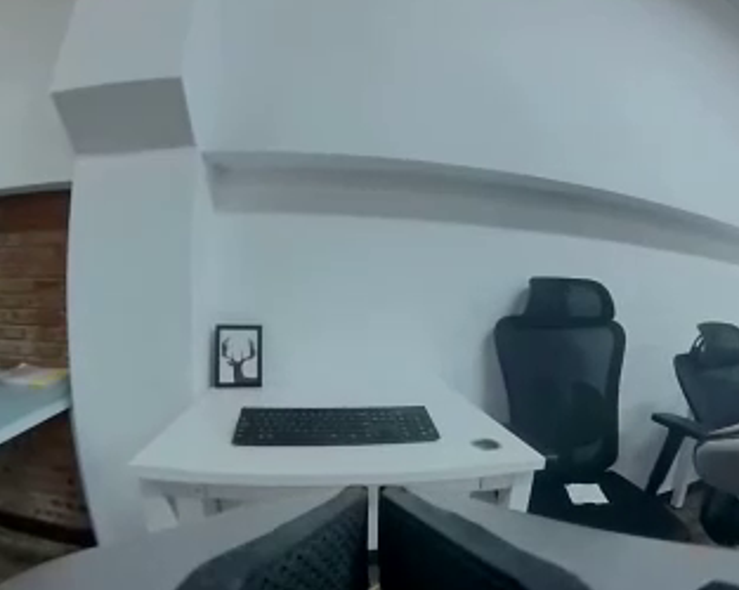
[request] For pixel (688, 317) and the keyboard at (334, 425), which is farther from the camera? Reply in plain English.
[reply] Pixel (688, 317) is further away.
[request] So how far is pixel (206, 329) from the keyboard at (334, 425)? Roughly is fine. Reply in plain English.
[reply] Close to 544 millimetres.
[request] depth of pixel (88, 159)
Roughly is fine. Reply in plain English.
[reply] I'd say 873 millimetres.
